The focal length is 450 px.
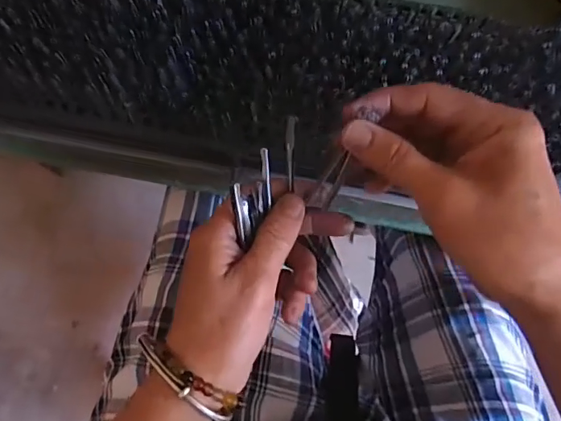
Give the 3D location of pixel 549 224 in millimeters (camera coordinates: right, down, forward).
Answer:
(114, 5, 210)

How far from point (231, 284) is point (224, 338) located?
1.03 inches

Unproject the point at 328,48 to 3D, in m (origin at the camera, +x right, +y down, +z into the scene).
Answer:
(0.031, -0.109, 0.298)

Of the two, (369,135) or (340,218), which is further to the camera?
(340,218)

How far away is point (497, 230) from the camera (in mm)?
208

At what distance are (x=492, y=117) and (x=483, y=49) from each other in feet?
0.390

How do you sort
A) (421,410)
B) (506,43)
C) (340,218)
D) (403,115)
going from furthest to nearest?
(421,410), (506,43), (340,218), (403,115)

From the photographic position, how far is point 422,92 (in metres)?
0.228

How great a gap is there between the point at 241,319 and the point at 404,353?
0.246 m

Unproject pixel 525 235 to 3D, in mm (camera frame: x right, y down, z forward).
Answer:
(103, 9, 208)

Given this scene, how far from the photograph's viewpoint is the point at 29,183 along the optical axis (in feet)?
3.422

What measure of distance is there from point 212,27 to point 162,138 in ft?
0.275

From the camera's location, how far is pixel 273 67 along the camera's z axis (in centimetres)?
29.4

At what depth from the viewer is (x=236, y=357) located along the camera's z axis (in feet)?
0.763

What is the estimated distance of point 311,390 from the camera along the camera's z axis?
1.234ft

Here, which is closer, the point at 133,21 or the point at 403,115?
the point at 403,115

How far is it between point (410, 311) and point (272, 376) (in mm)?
150

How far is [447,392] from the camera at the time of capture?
394 millimetres

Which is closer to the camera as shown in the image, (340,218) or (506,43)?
(340,218)

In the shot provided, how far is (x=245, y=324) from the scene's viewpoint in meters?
0.232

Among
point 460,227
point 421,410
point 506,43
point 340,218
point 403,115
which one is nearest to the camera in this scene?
point 460,227

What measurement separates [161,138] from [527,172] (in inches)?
8.25

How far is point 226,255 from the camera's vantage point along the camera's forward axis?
9.60 inches
